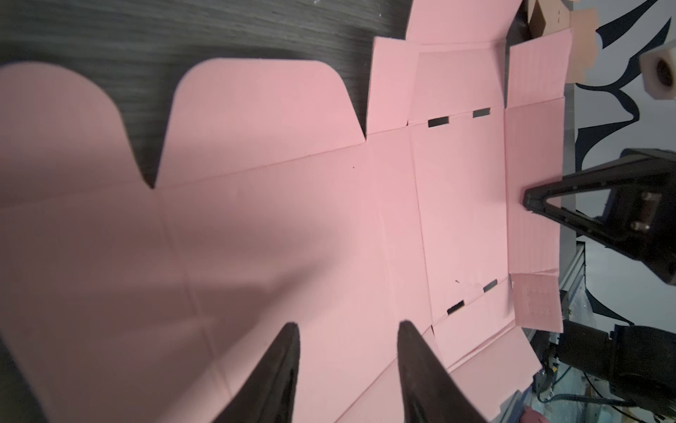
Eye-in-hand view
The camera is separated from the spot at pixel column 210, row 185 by 3.7 inches.
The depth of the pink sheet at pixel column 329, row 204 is 4.8 inches.
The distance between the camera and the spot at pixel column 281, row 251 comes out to 4.4 inches.
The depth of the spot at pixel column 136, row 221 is 3.2 inches.
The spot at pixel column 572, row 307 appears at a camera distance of 19.4 inches.
